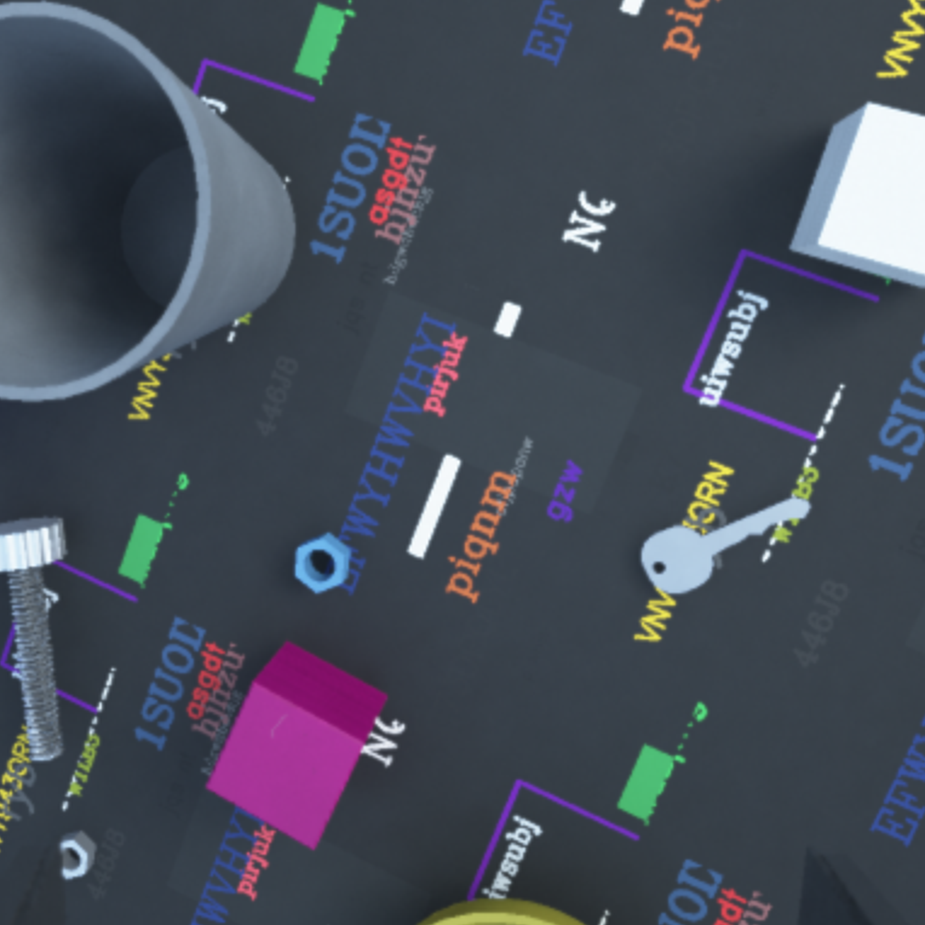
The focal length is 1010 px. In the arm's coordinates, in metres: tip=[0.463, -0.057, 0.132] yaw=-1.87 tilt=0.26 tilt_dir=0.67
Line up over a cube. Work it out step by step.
Cube: at (296, 742)
Going straight down, the gripper lands at: (524, 521)
Gap right in the picture ≈ -0.064 m
Gap up in the picture ≈ -0.063 m
Picture right, in the arm's axes = (cos(yaw), sin(yaw)) = (cos(-1.87), sin(-1.87)) = (-0.295, -0.956)
Picture up, in the arm's axes = (-sin(yaw), cos(yaw)) = (0.956, -0.295)
Move = gap right × picture right + gap up × picture up = -0.064 × (-0.295, -0.956) + (-0.063) × (0.956, -0.295) = (-0.041, 0.080) m
New position = tip + move = (0.463, -0.057) + (-0.041, 0.080) = (0.422, 0.023) m
Distance to move = √((-0.041)² + 0.080²) = 0.090 m
Lined up already (within 0.02 m)? 0.090 ≥ 0.02, so no
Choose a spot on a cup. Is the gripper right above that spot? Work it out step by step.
Cup: at (56, 204)
Going straight down, the gripper lands at: (524, 521)
Gap right in the picture ≈ -0.142 m
Gap up in the picture ≈ 0.100 m
Picture right, in the arm's axes = (cos(yaw), sin(yaw)) = (cos(-1.87), sin(-1.87)) = (-0.295, -0.956)
Picture up, in the arm's axes = (-sin(yaw), cos(yaw)) = (0.956, -0.295)
Move = gap right × picture right + gap up × picture up = -0.142 × (-0.295, -0.956) + 0.100 × (0.956, -0.295) = (0.137, 0.106) m
New position = tip + move = (0.463, -0.057) + (0.137, 0.106) = (0.600, 0.049) m
Distance to move = √(0.137² + 0.106²) = 0.173 m
Lined up (within 0.02 m)? 0.173 ≥ 0.02, so no
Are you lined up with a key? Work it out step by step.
Key: at (698, 550)
Going straight down, the gripper lands at: (524, 521)
Gap right in the picture ≈ 0.053 m
Gap up in the picture ≈ -0.006 m
Picture right, in the arm's axes = (cos(yaw), sin(yaw)) = (cos(-1.87), sin(-1.87)) = (-0.295, -0.956)
Picture up, in the arm's axes = (-sin(yaw), cos(yaw)) = (0.956, -0.295)
Move = gap right × picture right + gap up × picture up = 0.053 × (-0.295, -0.956) + (-0.006) × (0.956, -0.295) = (-0.021, -0.049) m
New position = tip + move = (0.463, -0.057) + (-0.021, -0.049) = (0.442, -0.106) m
Distance to move = √((-0.021)² + (-0.049)²) = 0.053 m
Lined up (within 0.02 m)? 0.053 ≥ 0.02, so no
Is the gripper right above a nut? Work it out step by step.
Nut: at (316, 577)
Going straight down, the gripper lands at: (524, 521)
Gap right in the picture ≈ -0.068 m
Gap up in the picture ≈ -0.022 m
Picture right, in the arm's axes = (cos(yaw), sin(yaw)) = (cos(-1.87), sin(-1.87)) = (-0.295, -0.956)
Picture up, in the arm's axes = (-sin(yaw), cos(yaw)) = (0.956, -0.295)
Move = gap right × picture right + gap up × picture up = -0.068 × (-0.295, -0.956) + (-0.022) × (0.956, -0.295) = (-0.001, 0.071) m
New position = tip + move = (0.463, -0.057) + (-0.001, 0.071) = (0.462, 0.014) m
Distance to move = √((-0.001)² + 0.071²) = 0.071 m
Lined up (within 0.02 m)? 0.071 ≥ 0.02, so no
